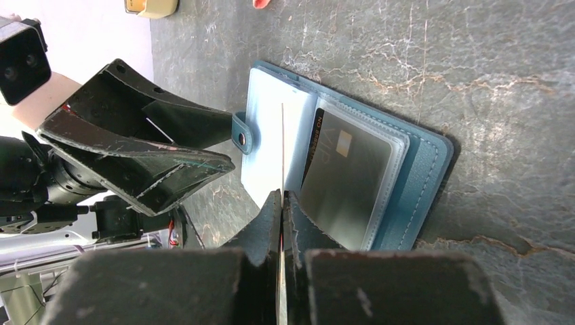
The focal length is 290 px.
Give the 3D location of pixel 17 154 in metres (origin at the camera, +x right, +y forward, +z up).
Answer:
(-0.217, 0.235, 0.008)

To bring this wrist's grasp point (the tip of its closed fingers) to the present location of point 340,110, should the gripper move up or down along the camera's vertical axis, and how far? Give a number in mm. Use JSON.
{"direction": "up", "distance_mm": 42}

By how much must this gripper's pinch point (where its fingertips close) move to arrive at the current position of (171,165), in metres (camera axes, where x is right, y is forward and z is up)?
(-0.081, 0.063, 0.015)

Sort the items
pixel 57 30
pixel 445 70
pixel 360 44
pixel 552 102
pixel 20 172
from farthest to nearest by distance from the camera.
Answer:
pixel 57 30 → pixel 20 172 → pixel 360 44 → pixel 445 70 → pixel 552 102

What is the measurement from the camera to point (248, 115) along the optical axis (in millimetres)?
216

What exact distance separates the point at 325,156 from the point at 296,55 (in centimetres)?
7.0

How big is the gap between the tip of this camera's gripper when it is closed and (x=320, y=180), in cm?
2.2

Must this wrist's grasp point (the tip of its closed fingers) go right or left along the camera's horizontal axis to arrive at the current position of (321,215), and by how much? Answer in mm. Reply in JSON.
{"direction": "right", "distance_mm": 21}

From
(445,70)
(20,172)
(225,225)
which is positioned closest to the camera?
(445,70)

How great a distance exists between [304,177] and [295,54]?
0.07 m

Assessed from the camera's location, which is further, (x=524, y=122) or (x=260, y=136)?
(x=260, y=136)

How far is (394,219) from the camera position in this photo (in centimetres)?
12.1

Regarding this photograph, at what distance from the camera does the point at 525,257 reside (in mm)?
86

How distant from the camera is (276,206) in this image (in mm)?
116

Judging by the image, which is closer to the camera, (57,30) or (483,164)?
(483,164)

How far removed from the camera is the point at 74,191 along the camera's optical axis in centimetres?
26.2

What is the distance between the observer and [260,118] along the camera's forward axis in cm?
20.1

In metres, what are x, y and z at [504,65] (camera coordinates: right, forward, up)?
(0.065, 0.086, 0.029)

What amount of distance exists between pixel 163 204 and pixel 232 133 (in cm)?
8.0

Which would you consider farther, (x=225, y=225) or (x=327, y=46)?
(x=225, y=225)

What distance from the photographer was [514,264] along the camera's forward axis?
8.9 centimetres

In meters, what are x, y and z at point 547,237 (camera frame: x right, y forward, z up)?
(0.073, 0.081, -0.021)

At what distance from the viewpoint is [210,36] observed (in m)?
0.31

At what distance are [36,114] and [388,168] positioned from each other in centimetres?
23.9

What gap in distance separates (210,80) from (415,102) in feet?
0.86

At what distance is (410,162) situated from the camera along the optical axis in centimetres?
11.2
